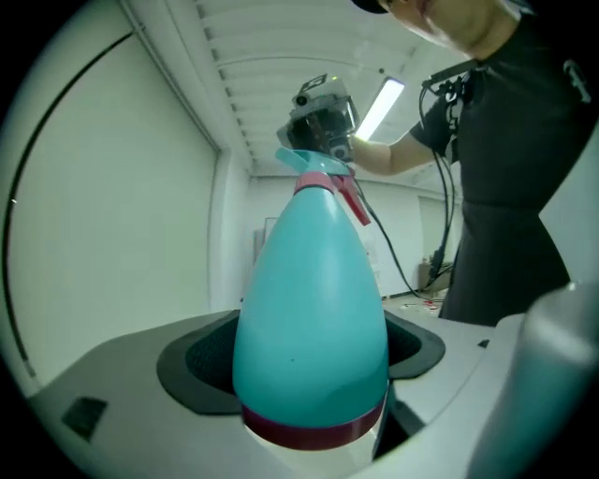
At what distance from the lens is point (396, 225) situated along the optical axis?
290.0 centimetres

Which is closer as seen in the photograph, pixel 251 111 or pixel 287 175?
pixel 251 111

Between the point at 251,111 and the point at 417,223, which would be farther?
the point at 417,223

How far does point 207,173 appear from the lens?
4.984ft

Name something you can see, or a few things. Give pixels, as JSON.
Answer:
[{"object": "spray bottle", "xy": [310, 317]}]

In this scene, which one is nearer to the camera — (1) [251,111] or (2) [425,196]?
(1) [251,111]

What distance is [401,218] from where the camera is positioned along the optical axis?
293.2 centimetres

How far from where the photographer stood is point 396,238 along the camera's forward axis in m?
2.875

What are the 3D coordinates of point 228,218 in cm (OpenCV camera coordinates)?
(-108.6, -30.6, 188.7)

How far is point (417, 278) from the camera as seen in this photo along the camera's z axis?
2.894m

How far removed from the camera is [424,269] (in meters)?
2.710

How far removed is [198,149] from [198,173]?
0.294m

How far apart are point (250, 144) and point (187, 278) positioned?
2.238 metres

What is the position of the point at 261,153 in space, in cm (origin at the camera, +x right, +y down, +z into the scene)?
(-80.2, -161.9, 236.7)

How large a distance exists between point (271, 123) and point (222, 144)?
2.516 feet

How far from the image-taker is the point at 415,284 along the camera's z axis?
9.443 ft

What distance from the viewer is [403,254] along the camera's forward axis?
9.426ft

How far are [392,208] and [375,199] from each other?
48.0cm
